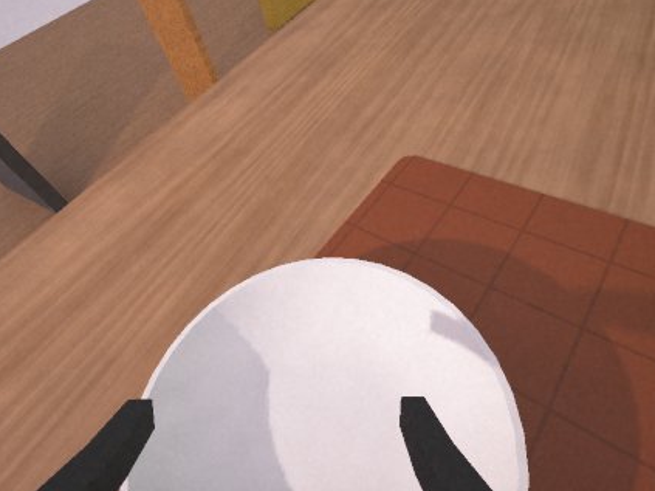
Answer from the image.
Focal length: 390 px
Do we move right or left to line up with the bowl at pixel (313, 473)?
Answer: Right
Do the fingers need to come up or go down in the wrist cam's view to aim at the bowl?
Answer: Down
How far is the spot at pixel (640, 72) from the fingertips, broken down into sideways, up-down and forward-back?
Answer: Right: 10.2 inches, up: 5.3 inches, forward: 8.1 inches
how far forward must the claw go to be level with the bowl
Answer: 1.4 inches
